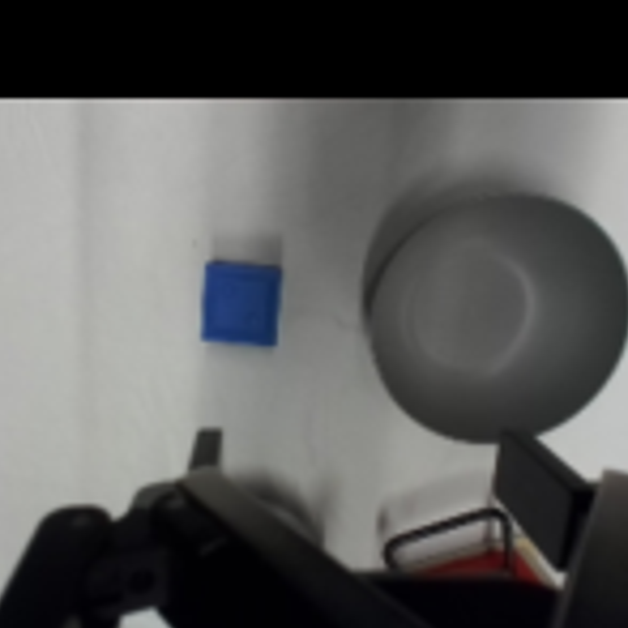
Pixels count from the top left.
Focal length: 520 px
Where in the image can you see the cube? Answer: (241, 301)
